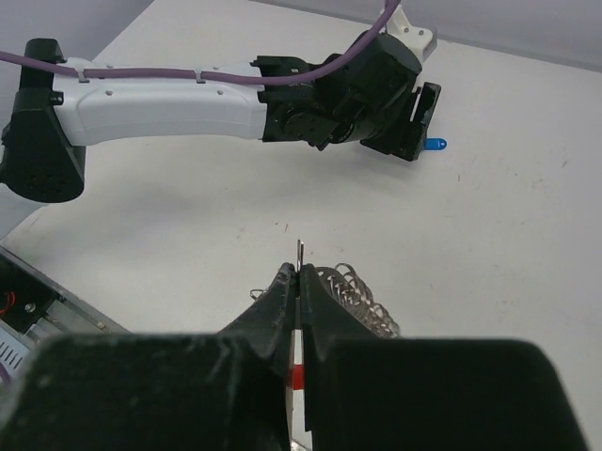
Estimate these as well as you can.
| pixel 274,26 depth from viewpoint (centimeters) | 76.6 |
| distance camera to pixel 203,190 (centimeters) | 59.3 |
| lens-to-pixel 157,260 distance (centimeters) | 54.5 |
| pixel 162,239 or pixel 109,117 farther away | pixel 162,239 |
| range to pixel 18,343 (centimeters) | 51.8 |
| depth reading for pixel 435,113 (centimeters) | 60.1 |
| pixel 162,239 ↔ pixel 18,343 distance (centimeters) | 24.5 |
